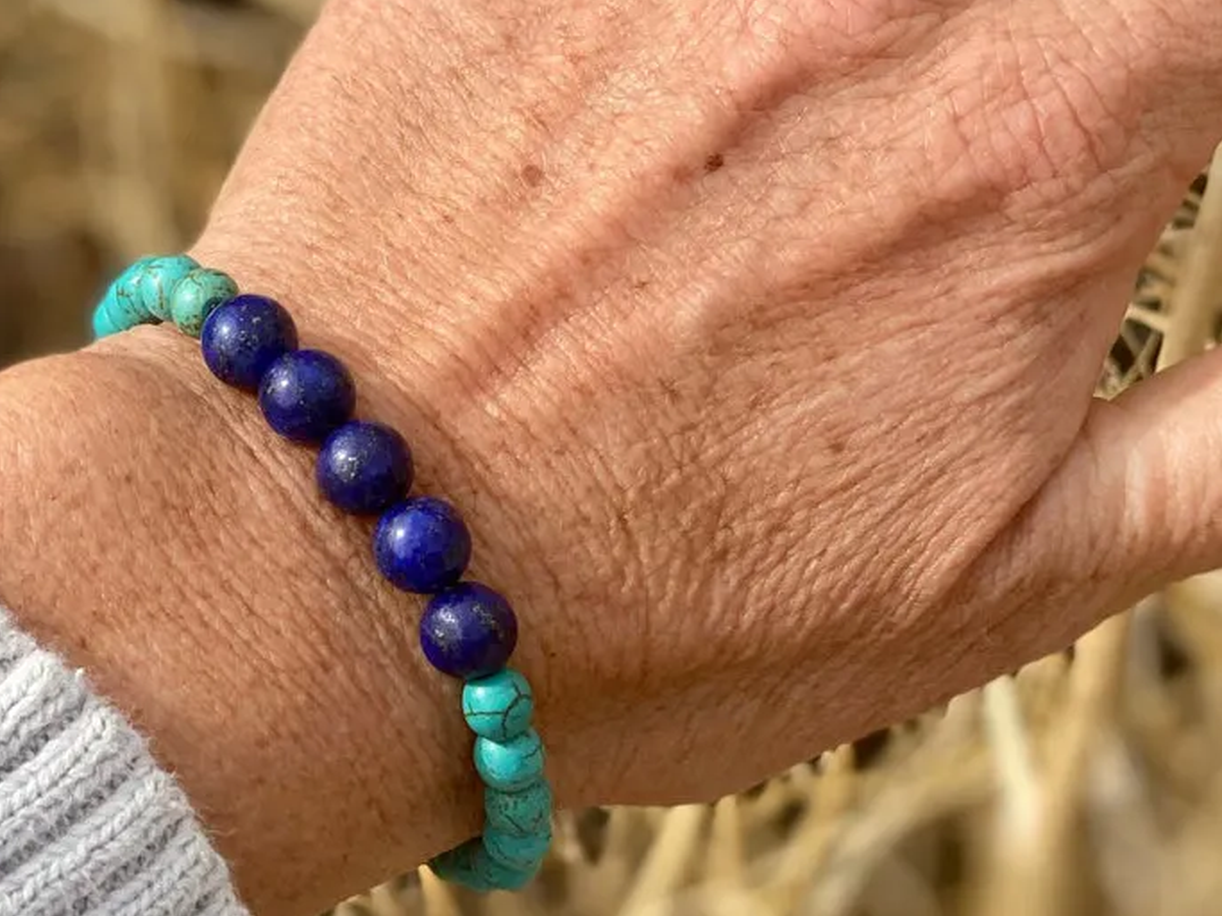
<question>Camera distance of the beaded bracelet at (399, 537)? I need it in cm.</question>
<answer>Roughly 32.3cm.</answer>
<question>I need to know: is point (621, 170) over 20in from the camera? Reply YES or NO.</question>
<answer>NO</answer>
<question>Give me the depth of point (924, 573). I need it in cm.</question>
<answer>Its depth is about 34.1cm.</answer>
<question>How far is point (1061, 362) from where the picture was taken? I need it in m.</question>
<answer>Around 0.346m.</answer>
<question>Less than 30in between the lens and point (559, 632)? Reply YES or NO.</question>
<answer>YES</answer>
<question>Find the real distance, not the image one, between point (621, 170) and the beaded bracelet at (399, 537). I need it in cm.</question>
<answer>Straight line: 4.9cm.</answer>
